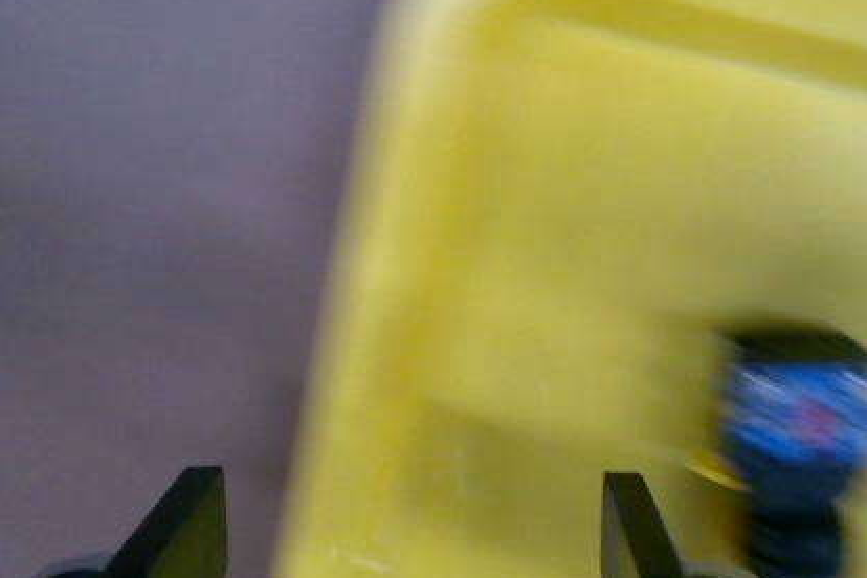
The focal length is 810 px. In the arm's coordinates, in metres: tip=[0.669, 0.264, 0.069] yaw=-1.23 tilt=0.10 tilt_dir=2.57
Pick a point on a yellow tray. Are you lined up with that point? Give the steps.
Yellow tray: pixel (650, 137)
Where the gripper would land: (450, 375)
Offset right in the image ~ 0.055 m
Offset up in the image ~ 0.068 m
Image right, in the arm's axes = (cos(yaw), sin(yaw)) = (cos(-1.23), sin(-1.23)) = (0.334, -0.942)
Image up, in the arm's axes = (-sin(yaw), cos(yaw)) = (0.942, 0.334)
Move = offset right * image right + offset up * image up = 0.055 * (0.334, -0.942) + 0.068 * (0.942, 0.334) = (0.082, -0.029) m
Goal = tip + move = (0.669, 0.264) + (0.082, -0.029) = (0.751, 0.235) m
Length of the move = sqrt(0.082**2 + (-0.029)**2) = 0.087 m
Lined up (within 0.02 m)? 0.087 >= 0.02, so no
